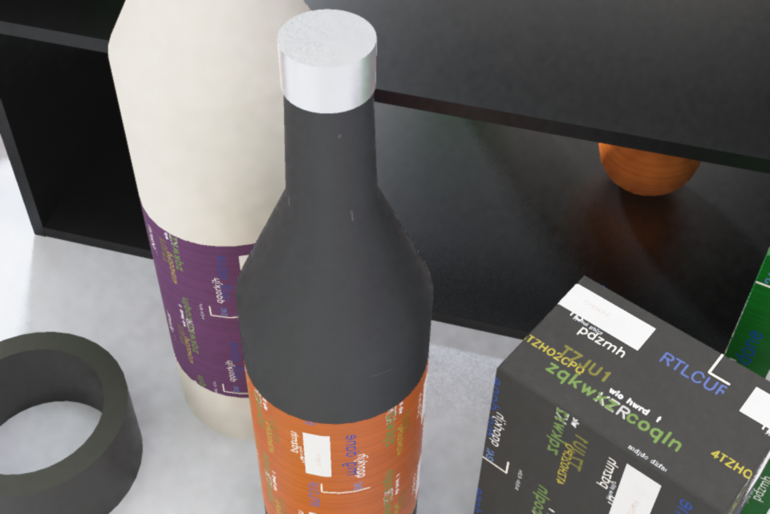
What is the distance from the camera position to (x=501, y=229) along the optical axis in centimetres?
66.4

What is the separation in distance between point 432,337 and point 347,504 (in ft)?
0.621

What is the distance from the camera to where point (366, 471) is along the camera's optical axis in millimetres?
422

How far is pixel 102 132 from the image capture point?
71.2 centimetres

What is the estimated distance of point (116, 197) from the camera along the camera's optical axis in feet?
2.227

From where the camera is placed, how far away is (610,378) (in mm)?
392

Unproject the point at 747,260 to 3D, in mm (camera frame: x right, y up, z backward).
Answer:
(231, -2, -649)

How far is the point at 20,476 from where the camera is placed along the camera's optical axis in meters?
0.490

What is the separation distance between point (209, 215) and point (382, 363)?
112 millimetres

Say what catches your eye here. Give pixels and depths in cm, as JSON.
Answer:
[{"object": "bottle", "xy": [334, 295], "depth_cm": 35.5}]

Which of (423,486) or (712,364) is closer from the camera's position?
(712,364)

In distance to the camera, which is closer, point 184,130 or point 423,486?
point 184,130

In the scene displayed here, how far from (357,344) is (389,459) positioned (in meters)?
0.082

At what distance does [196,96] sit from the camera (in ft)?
1.281

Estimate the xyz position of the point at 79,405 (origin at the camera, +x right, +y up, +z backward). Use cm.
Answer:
(-17.3, -8.4, -57.6)

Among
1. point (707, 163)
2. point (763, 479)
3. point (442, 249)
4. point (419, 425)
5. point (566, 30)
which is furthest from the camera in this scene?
point (707, 163)

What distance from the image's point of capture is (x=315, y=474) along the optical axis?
1.382 ft

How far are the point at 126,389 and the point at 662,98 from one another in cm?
30.9
